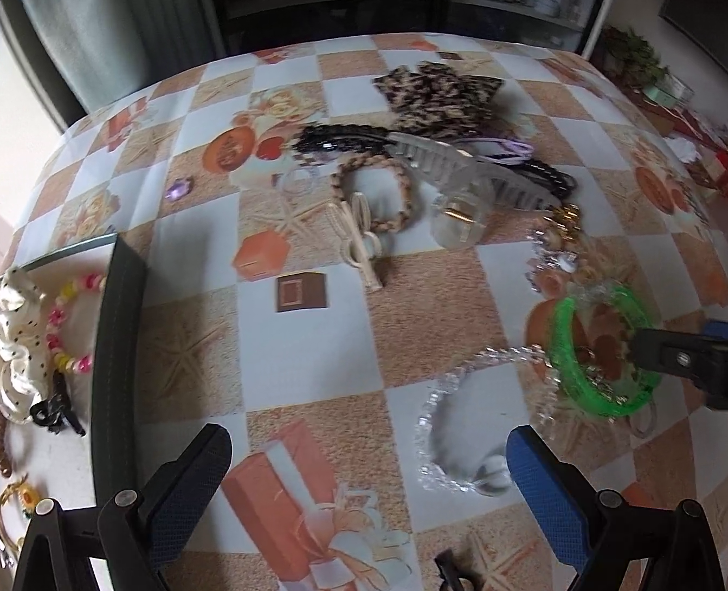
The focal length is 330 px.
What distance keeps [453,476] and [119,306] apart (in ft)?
0.600

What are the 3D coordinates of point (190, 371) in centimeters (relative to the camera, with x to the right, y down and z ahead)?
(-8.6, 3.6, 14.7)

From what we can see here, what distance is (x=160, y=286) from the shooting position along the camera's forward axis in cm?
16.8

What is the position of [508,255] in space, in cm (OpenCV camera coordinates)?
(8.0, -2.3, 17.3)

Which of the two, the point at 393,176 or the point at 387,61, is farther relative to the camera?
the point at 387,61

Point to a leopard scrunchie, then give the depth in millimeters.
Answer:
(435, 97), 193 millimeters

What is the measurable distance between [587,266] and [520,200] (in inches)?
2.29

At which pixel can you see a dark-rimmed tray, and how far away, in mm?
(117, 351), 133 mm

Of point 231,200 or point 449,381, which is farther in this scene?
point 231,200

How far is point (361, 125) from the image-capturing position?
208mm

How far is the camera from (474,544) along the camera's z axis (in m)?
0.111

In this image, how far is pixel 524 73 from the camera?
10.76 inches

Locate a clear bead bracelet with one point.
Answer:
[472,422]

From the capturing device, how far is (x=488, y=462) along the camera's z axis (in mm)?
128

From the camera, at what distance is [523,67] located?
281 mm

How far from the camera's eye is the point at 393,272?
0.169 meters

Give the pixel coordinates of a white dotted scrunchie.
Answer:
(11, 341)

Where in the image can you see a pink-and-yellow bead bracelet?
(68, 324)

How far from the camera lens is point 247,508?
0.120 metres

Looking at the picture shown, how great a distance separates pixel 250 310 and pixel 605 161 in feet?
0.972

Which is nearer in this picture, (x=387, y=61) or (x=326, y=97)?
(x=326, y=97)

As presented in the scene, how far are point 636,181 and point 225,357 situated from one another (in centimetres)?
33.5
